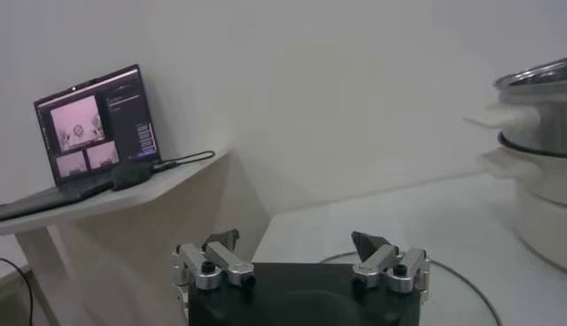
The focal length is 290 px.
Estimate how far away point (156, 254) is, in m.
0.881
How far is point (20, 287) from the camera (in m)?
0.969
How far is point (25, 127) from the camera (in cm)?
85.7
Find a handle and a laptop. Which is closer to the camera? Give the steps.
Handle: pixel (507, 166), depth ~ 34.4 cm
Laptop: pixel (93, 117), depth ~ 76.6 cm
Depths: 34.4 < 76.6
Closer to the camera: handle
